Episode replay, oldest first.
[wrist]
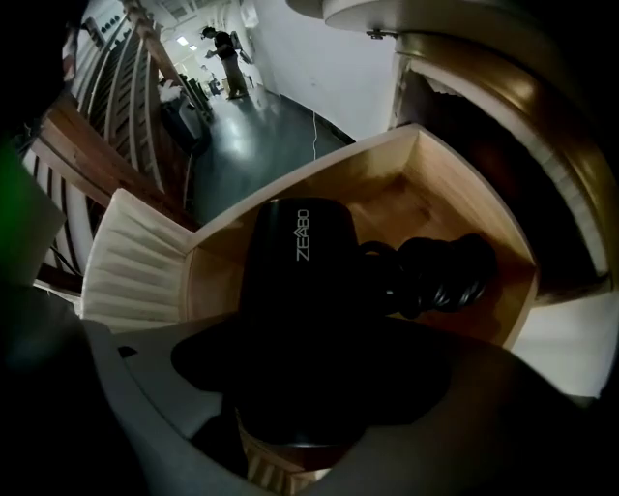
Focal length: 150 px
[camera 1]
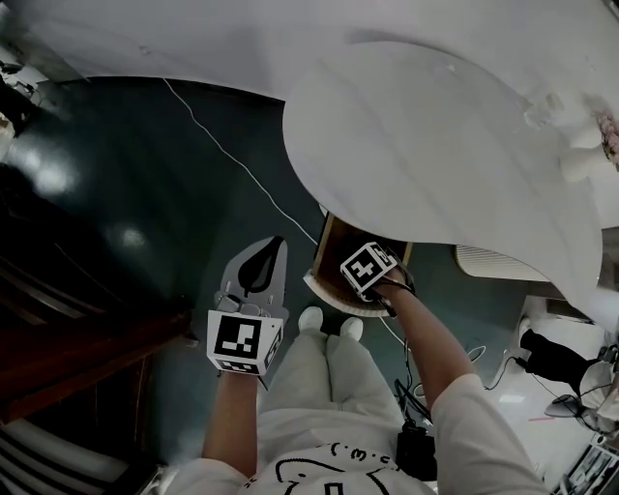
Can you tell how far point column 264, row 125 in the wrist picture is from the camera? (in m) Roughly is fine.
Estimated at 1.44 m.
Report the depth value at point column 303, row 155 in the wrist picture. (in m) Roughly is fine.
Depth: 1.11 m.
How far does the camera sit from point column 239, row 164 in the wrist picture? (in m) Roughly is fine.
About 1.20 m.
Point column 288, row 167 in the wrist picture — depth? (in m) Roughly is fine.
Point column 288, row 167 in the wrist picture sits about 1.09 m away.
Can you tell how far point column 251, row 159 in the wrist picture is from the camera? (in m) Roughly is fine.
Somewhere near 1.20 m.
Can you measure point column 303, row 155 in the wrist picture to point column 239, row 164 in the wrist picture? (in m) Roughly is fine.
Close to 0.62 m.
